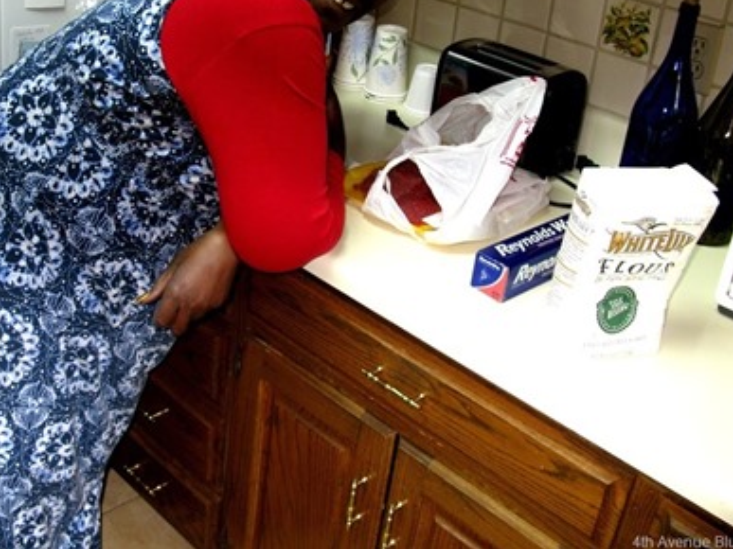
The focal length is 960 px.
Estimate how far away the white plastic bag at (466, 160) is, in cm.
132.2
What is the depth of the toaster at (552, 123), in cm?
157.7
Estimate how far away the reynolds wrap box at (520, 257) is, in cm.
121.9
